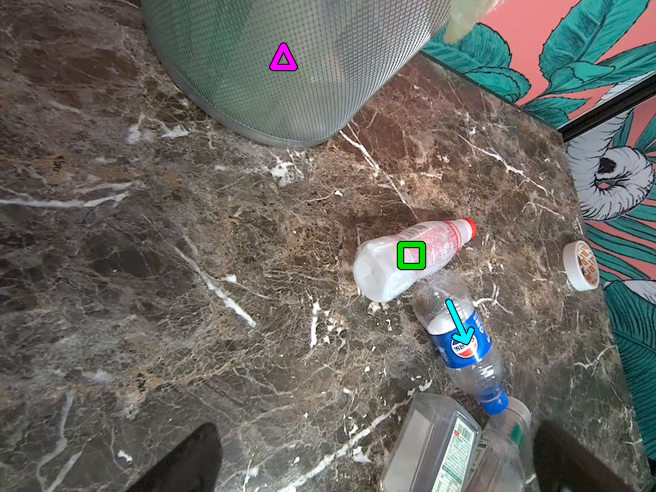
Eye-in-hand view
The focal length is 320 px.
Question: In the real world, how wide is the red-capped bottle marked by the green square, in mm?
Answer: 50mm

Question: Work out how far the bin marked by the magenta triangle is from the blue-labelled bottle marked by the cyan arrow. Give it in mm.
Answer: 286mm

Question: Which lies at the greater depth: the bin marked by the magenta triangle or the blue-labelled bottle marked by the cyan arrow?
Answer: The blue-labelled bottle

